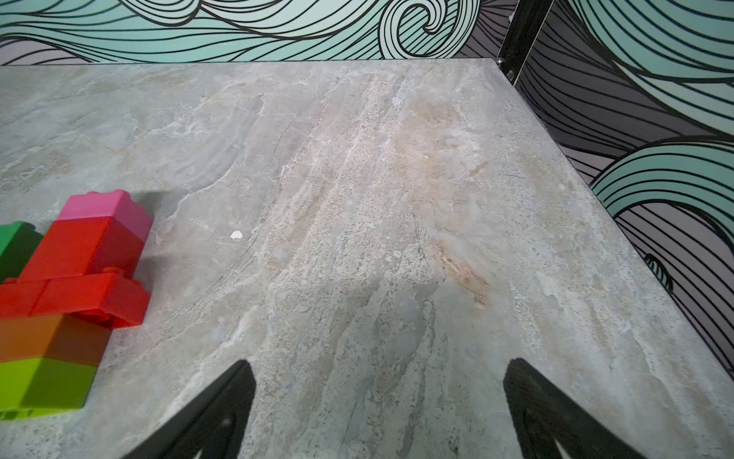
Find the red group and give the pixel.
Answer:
[79, 278]

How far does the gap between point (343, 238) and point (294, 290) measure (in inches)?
2.02

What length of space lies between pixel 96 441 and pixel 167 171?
0.18 m

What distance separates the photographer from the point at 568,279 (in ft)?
0.65

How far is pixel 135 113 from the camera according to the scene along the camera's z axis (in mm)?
266

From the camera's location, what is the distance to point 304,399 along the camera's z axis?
142mm

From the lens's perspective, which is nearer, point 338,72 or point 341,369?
point 341,369

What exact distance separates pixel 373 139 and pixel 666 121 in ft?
0.86

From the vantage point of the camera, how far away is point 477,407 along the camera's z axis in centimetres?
14.7

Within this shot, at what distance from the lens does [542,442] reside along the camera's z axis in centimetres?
7.9

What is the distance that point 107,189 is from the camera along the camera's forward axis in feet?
0.69

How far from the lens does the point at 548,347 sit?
169 millimetres

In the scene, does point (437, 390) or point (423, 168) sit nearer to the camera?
point (437, 390)

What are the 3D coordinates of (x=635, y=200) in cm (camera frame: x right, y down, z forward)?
(25.4, -2.4, 25.0)

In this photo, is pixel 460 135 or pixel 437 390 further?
pixel 460 135

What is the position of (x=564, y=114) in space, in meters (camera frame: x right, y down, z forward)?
(0.235, -0.129, 0.318)

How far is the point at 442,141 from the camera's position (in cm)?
27.8

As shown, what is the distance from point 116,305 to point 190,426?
0.12 m
